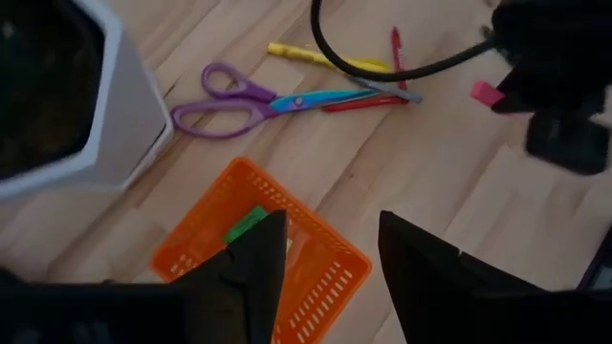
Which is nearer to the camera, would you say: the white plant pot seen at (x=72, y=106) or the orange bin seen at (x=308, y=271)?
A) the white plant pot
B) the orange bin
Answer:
A) the white plant pot
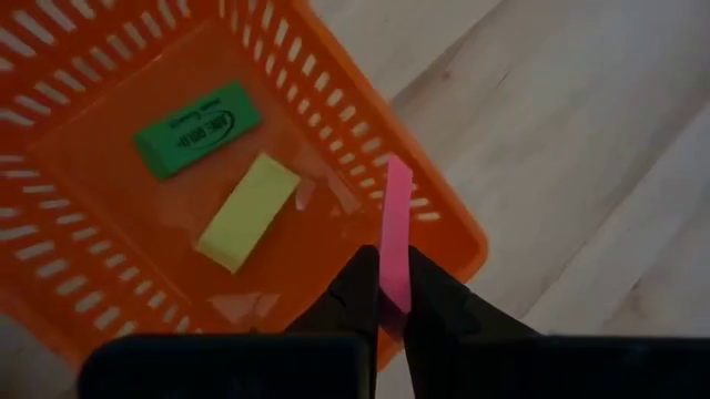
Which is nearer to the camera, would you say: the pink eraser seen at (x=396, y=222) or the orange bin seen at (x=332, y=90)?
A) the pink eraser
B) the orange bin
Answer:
A) the pink eraser
